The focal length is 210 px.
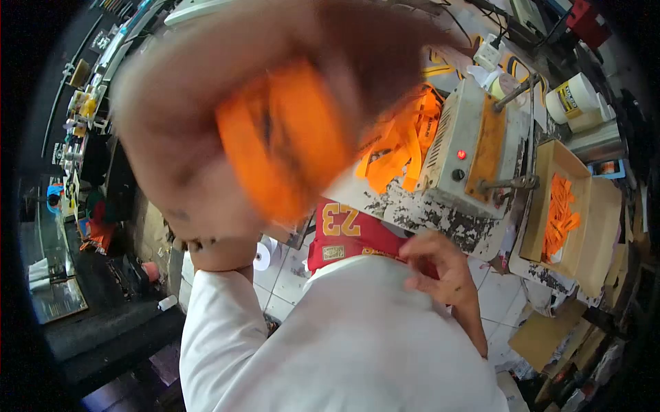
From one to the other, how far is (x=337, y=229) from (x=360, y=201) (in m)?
0.198

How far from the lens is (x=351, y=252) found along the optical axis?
0.530m

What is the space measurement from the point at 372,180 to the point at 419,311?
0.748 ft

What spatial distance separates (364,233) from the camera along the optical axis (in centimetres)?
54.0

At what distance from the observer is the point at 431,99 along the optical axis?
302 mm

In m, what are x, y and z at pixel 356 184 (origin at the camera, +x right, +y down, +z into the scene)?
(0.025, -0.039, 0.365)

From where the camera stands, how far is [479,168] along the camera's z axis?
22.4cm

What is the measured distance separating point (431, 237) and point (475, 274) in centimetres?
122.8

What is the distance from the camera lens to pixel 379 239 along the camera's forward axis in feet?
1.745

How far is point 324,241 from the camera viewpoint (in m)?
0.551

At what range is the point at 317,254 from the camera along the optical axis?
0.546 meters

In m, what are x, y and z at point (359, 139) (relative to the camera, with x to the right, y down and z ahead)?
(0.031, -0.119, 0.361)

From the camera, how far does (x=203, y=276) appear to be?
0.209 m

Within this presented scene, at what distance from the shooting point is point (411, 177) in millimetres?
356

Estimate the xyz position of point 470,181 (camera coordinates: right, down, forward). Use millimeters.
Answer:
(159, -32, 226)
